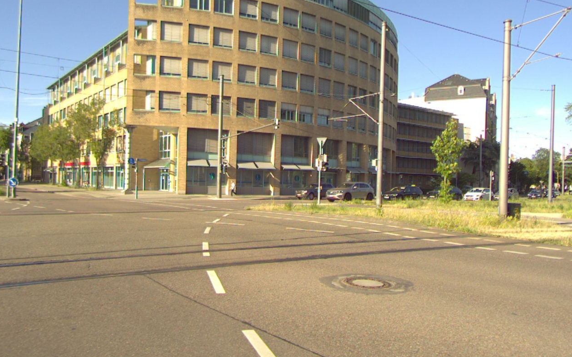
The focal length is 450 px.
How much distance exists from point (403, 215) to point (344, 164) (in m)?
42.2

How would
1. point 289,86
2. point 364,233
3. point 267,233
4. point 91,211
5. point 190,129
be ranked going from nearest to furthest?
point 267,233 < point 364,233 < point 91,211 < point 190,129 < point 289,86

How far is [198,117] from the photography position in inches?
1836

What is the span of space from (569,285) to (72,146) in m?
61.8

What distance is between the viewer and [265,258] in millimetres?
8247

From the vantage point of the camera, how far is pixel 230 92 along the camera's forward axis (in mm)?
48112

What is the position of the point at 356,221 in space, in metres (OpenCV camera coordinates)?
(2.35, 1.41, 15.55)

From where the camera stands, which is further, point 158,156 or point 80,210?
point 158,156

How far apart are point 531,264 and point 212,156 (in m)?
41.3

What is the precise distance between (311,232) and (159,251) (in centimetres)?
500

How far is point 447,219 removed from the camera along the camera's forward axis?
1592 cm

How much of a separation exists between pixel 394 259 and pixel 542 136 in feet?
145

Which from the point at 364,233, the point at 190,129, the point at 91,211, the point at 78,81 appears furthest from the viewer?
the point at 78,81

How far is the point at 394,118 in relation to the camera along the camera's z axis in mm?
79918

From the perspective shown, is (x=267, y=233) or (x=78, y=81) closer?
(x=267, y=233)

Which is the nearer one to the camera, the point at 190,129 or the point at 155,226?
the point at 155,226

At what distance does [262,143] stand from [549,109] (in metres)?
28.7

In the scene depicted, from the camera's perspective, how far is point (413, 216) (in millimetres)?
17181

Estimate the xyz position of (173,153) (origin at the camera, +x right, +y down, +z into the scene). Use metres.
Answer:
(-13.68, -2.90, 52.84)

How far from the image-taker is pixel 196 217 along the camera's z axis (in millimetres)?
15242

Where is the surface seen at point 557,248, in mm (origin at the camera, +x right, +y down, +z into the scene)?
(6252, 1577, 11108)

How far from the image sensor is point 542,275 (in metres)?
7.67

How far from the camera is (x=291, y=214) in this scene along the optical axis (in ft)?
57.9
